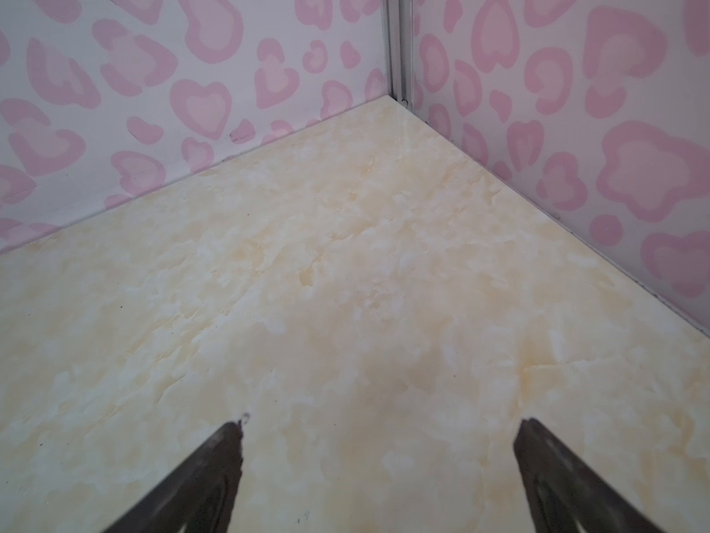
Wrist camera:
Where along the depth axis is the spot at pixel (164, 253), counting from the camera?
=> 13.7 in
Between the spot at pixel (433, 483) and the spot at pixel (50, 55), how much farther out is the latter?
=> 5.9 in
Distance between the spot at pixel (117, 427) and the spot at pixel (164, 253) please
=> 6.6 in
The spot at pixel (117, 427) is how far from the camera?
=> 9.6 in
depth of the spot at pixel (511, 292)
=> 9.8 in
Find the distance between the spot at pixel (423, 268) and the camera.
=> 11.0 in
Find the distance between the spot at pixel (678, 29) and the camera.
=> 7.7 in
Distance, the spot at pixel (678, 29) to the spot at pixel (433, 483)?
=> 13.4 in
